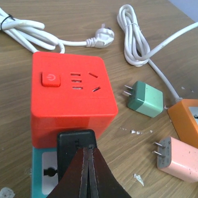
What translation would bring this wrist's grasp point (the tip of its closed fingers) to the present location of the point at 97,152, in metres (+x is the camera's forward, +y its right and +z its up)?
(-0.010, 0.005, 0.007)

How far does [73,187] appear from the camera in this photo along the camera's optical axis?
0.181 ft

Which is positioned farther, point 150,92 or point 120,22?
point 120,22

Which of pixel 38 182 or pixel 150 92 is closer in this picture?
pixel 38 182

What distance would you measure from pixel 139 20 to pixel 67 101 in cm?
40.3

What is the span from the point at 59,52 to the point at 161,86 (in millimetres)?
192

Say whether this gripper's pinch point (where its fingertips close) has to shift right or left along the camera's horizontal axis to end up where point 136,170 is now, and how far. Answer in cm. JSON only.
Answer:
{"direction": "right", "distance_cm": 5.0}

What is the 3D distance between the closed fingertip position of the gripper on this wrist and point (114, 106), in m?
0.041

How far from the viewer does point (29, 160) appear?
158 mm

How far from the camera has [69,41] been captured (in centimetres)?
27.2

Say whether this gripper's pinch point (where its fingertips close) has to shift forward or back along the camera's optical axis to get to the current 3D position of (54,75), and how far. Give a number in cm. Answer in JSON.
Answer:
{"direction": "forward", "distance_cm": 1.7}

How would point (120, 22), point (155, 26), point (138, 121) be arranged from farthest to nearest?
point (155, 26) → point (120, 22) → point (138, 121)

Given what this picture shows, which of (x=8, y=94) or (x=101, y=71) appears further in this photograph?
(x=8, y=94)

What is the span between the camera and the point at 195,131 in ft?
0.738

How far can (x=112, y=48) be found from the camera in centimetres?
31.6

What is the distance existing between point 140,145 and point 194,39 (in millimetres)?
416

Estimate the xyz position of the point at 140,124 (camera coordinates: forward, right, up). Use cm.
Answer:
(23.6, 5.9, -3.7)

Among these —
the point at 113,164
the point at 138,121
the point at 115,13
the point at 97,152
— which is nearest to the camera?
the point at 97,152

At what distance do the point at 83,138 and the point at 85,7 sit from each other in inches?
14.07

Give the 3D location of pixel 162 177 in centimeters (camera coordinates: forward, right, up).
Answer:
(20.2, 7.8, -9.7)

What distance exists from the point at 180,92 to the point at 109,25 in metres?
0.205

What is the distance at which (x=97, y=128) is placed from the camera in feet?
0.403

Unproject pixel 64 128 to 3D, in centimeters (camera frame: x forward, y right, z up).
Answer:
(11.2, -2.4, -2.0)

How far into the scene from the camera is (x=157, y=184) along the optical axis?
195mm

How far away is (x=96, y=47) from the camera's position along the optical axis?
299mm

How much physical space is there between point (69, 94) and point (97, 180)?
6.3 centimetres

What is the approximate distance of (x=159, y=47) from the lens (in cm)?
25.7
